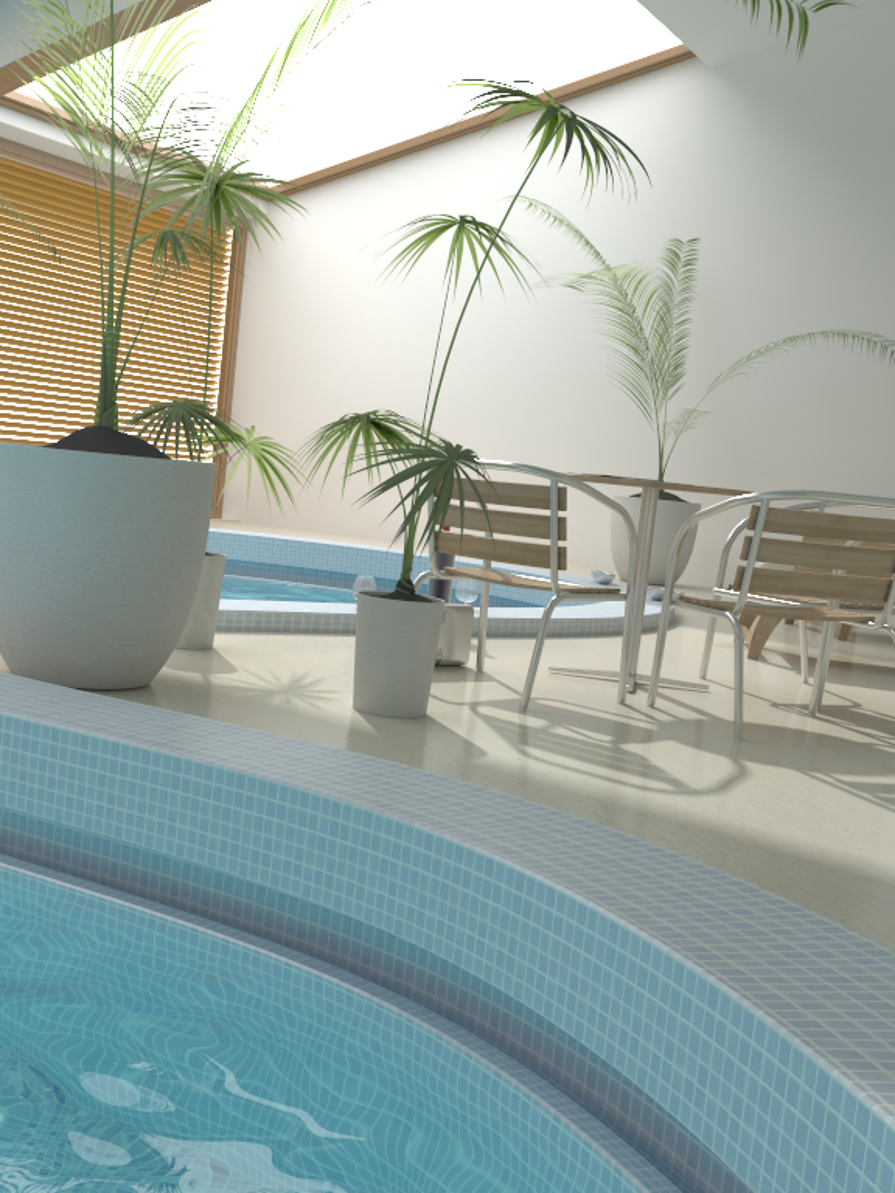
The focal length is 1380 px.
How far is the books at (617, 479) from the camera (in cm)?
486.4
